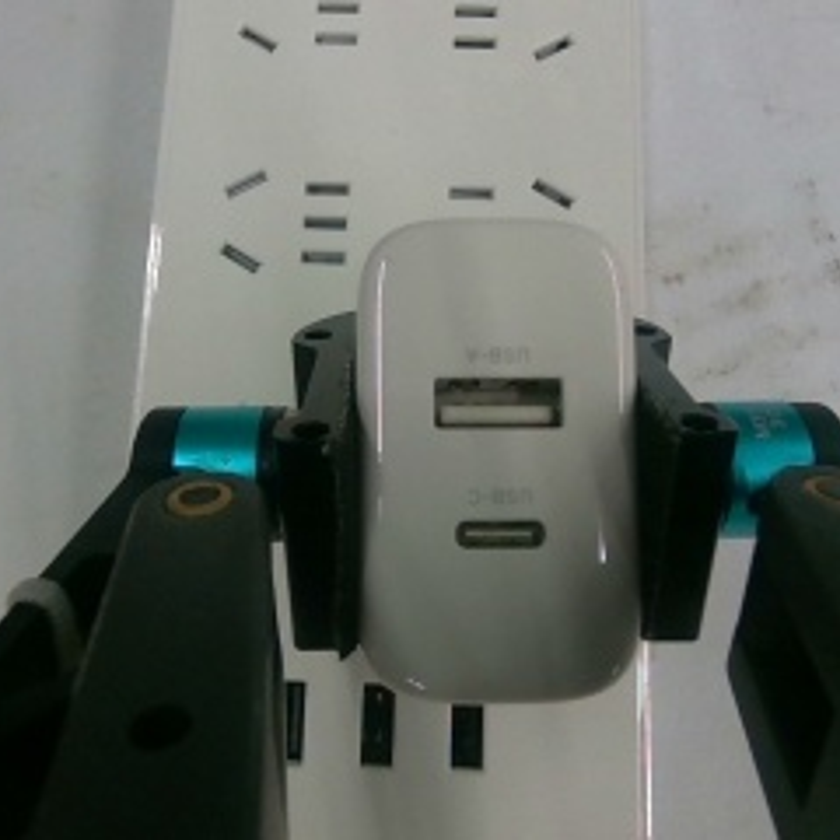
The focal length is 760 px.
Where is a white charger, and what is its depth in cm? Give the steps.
Location: (491, 313)
Endpoints: (494, 221), (501, 697)
Apparent span = √((501 − 494)² + (697 − 221)²) = 476 px
True span ≈ 5.7 cm
Distance from the camera = focal length × true span / apparent span = 760 × 5.7 / 476 = 9.1 cm
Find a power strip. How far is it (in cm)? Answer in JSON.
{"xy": [372, 113], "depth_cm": 13.6}
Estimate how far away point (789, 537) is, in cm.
7.1
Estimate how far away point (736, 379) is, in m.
0.158
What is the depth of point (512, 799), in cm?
11.7
